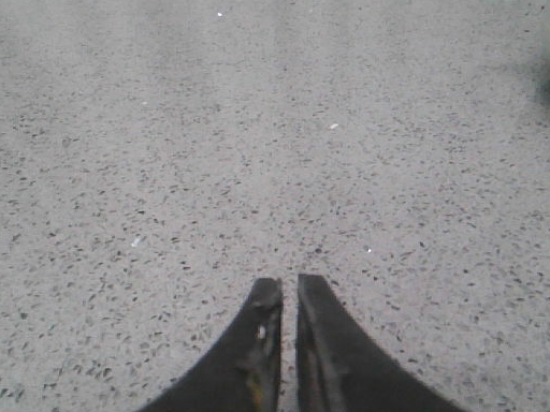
Does the spot at pixel <549, 161> appear deeper in the image than the spot at pixel <293, 258>?
[a] Yes
[b] No
[a]
If I'm looking through this camera, how far away is the spot at pixel <56, 97>?
[a] 134cm
[b] 275cm
[c] 32cm
[d] 66cm
[c]
How far is the spot at pixel <222, 245> from where the picture was taken?
[a] 21cm
[b] 14cm
[c] 9cm
[a]
Estimate depth: the spot at pixel <272, 320>.
[a] 10cm
[b] 46cm
[c] 21cm
[a]
In this picture, how far from the camera is the spot at pixel <62, 363>?
[a] 10cm
[b] 28cm
[c] 17cm
[d] 6cm
[c]
Determine the distance from the spot at pixel <222, 245> to the spot at pixel <293, 258>. Roughly is fine.
3cm.
Depth estimate for the spot at pixel <496, 78>, please.
[a] 32cm
[b] 20cm
[a]
How distant is the spot at pixel <549, 161> from the spot at pixel <272, 320>?
[a] 12cm
[b] 7cm
[c] 20cm
[d] 35cm
[c]
